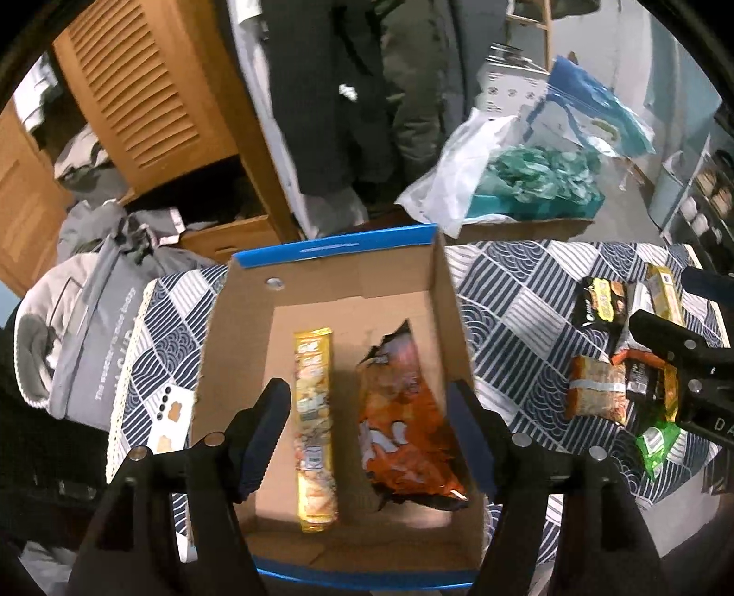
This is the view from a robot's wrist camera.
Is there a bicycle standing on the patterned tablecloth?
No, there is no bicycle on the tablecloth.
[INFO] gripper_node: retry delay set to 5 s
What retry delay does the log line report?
The log line reports a retry delay of 5 s.
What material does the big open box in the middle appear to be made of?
It appears to be made of cardboard.
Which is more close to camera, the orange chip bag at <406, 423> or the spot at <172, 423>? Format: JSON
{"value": "orange chip bag"}
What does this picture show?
It shows black gripper fingers over an open box holding two snack packages, with more packets on a blue and white patterned cloth and clothes hanging in the background.
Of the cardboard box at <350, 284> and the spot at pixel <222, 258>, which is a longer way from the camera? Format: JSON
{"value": "spot at pixel <222, 258>"}
